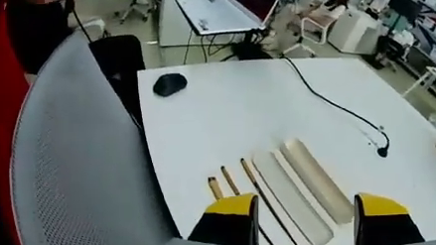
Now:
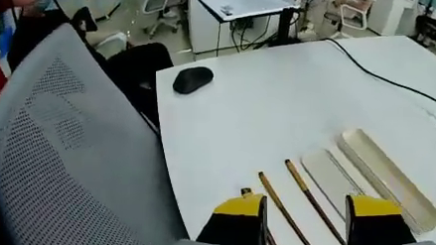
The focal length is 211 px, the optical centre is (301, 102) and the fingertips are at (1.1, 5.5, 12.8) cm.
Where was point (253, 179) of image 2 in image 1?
[217, 171]
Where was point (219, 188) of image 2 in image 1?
[192, 177]
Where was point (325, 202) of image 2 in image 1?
[271, 197]
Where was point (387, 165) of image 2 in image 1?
[319, 171]
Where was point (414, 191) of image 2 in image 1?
[339, 194]
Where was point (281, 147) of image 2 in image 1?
[238, 148]
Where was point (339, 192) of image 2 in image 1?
[282, 190]
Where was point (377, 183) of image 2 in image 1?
[311, 184]
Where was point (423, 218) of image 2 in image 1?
[345, 215]
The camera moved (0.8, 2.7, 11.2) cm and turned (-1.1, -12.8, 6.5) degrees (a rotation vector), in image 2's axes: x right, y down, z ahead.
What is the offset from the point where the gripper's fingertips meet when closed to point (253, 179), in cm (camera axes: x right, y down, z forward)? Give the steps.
Match in image 1: (217, 171)
Lens distortion: too large to triangulate
Depth ≈ 29.7 cm
Right of the camera ≈ -7.2 cm
Down from the camera ≈ 11.5 cm
Offset = (right, down, depth) − fingertips = (-7.2, 11.5, 29.7) − (1.1, 5.5, 12.8) = (-8.3, 6.0, 16.9) cm
Between the fingers? no
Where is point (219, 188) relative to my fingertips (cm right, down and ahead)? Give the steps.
Match in image 1: (192, 177)
Lens distortion: too large to triangulate
Depth ≈ 27.3 cm
Right of the camera ≈ -12.0 cm
Down from the camera ≈ 12.6 cm
Offset = (right, down, depth) − fingertips = (-12.0, 12.6, 27.3) − (1.1, 5.5, 12.8) = (-13.1, 7.1, 14.5) cm
Between the fingers? no
